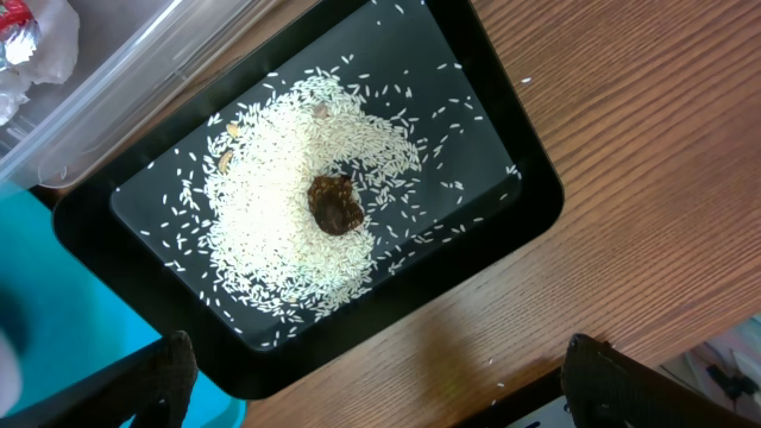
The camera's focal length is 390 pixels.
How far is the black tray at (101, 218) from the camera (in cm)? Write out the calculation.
Physical span: about 27.4 cm
Edge pixels: (127, 302), (503, 74)
Span in pixels = sqrt((503 - 127)^2 + (302 - 74)^2) = 440 px
Distance from the camera = focal length * physical span / span in pixels = 390 * 27.4 / 440 = 24.3 cm
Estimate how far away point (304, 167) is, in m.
0.259
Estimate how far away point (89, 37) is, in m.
0.225
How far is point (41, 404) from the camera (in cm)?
6.1
